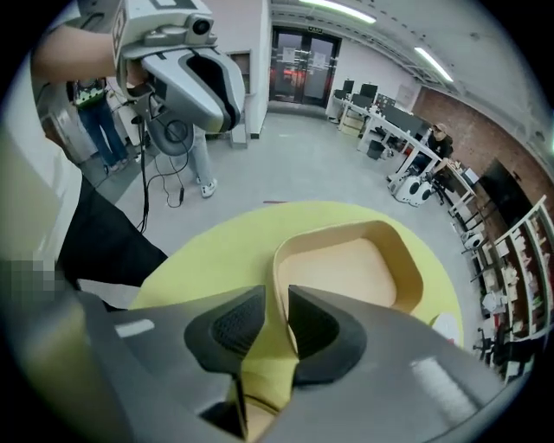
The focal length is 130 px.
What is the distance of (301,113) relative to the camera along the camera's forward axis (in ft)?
10.675

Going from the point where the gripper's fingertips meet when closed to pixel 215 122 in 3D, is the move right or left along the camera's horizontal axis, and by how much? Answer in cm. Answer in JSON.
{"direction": "left", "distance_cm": 4.8}

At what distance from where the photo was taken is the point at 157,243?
92.2 cm

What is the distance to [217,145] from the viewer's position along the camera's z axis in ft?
5.891

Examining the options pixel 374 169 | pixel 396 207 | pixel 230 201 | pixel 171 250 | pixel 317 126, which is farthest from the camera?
pixel 317 126

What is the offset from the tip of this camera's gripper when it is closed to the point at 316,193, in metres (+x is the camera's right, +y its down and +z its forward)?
(0.424, -0.375, 1.241)

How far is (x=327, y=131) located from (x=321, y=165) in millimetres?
1625

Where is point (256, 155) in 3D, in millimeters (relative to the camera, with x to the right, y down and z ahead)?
(-286, -942, 1674)

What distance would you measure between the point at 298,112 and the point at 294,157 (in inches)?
121.94

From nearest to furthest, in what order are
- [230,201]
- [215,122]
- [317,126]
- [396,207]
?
[215,122] → [230,201] → [396,207] → [317,126]

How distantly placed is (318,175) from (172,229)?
1.685 metres

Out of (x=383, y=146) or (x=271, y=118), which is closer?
(x=383, y=146)

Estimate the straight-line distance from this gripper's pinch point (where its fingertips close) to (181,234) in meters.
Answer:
1.214

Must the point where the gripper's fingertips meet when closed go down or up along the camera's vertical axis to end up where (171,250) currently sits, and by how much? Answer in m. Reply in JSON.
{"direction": "down", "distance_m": 0.174}

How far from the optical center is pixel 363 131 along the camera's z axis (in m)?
2.601

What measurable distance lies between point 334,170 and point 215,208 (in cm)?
155.7

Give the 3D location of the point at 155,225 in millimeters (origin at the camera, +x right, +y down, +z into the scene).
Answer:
(-1197, 19, 1008)

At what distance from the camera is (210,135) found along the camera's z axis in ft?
5.822

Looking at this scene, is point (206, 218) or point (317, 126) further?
point (317, 126)

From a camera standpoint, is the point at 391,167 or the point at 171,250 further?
the point at 391,167

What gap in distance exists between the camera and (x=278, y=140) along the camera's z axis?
1.982 meters

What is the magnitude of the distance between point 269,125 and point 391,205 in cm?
271.0

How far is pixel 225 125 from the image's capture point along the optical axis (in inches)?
4.02

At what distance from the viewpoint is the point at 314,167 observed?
1.614 metres

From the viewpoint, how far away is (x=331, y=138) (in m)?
2.321

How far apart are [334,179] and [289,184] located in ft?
2.005

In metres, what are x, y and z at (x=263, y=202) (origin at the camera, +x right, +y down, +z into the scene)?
(-0.131, -0.194, 1.222)
